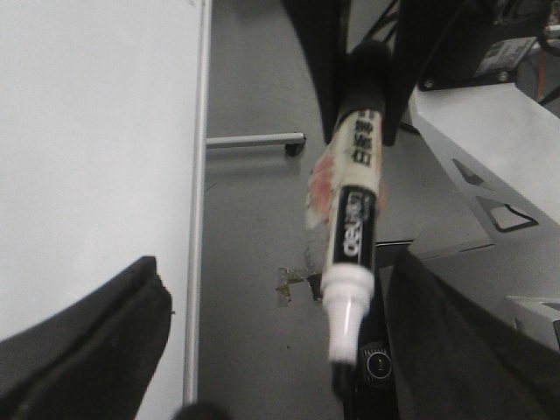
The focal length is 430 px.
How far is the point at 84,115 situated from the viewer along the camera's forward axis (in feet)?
1.260

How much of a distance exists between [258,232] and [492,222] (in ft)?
2.425

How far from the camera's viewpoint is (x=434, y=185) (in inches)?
47.39

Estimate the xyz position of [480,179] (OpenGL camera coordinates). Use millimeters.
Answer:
(219, 12, -474)

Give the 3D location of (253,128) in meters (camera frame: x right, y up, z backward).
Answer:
(-0.084, 0.190, -1.305)

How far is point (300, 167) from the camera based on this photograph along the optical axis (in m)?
1.255

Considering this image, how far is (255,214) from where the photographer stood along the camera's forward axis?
121.0 cm

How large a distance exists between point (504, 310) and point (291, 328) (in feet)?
2.078

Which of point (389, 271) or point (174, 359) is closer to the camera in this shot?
point (174, 359)

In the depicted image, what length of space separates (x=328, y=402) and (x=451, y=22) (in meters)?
1.047

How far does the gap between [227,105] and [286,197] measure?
35.7cm

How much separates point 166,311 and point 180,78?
17.38 inches

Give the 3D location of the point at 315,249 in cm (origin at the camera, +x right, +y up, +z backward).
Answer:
(9.4, -16.1, -116.5)

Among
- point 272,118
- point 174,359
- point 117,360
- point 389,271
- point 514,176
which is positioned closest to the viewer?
point 117,360

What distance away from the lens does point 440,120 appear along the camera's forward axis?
43.6 centimetres

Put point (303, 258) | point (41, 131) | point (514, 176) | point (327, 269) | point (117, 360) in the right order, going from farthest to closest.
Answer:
1. point (303, 258)
2. point (514, 176)
3. point (41, 131)
4. point (327, 269)
5. point (117, 360)

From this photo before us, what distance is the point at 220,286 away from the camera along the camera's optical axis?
113.9 cm

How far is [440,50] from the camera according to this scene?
0.393 m

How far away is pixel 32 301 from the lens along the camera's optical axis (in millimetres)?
310

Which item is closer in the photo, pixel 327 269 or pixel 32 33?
pixel 327 269

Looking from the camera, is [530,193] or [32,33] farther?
[530,193]

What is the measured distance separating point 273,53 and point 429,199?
0.676m

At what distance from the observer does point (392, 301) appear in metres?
0.114
